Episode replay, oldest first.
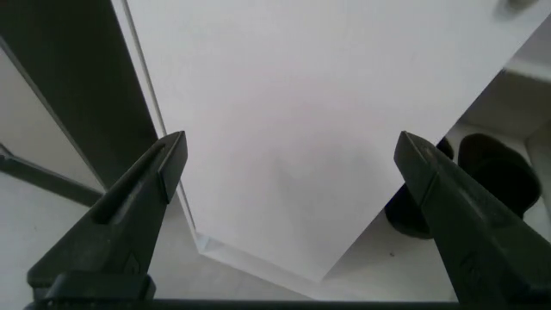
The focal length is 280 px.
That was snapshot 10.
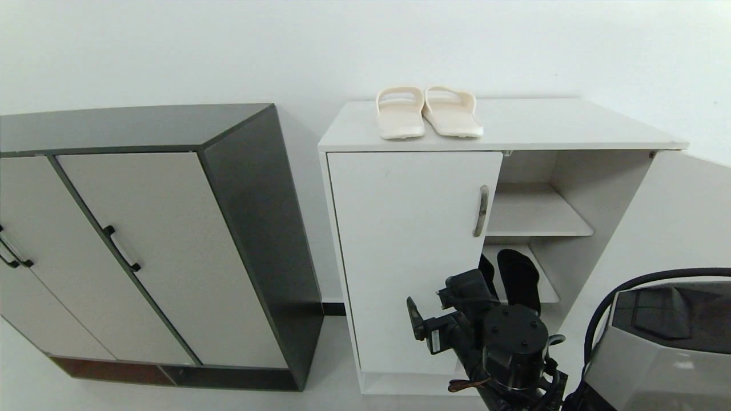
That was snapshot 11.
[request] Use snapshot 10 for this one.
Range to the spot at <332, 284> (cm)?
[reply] 44.8
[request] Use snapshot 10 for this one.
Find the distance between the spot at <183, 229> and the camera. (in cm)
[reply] 64.4
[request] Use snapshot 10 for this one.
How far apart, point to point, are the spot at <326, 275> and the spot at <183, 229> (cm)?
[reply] 34.8
